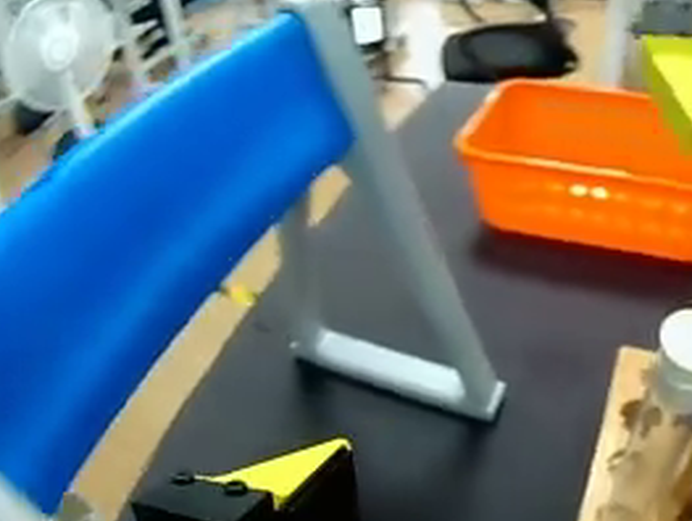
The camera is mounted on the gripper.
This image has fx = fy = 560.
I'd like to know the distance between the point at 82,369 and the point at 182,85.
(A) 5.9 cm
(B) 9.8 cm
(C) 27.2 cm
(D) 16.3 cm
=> B
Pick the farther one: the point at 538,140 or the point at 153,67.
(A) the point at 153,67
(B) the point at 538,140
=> A
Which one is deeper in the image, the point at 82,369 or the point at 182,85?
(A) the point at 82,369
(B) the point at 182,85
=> B
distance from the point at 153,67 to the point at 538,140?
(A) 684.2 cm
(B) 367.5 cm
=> B
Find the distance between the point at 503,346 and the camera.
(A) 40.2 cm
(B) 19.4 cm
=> A
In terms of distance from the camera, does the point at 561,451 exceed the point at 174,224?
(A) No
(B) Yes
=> B
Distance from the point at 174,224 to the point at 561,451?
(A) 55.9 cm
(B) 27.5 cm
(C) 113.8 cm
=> B
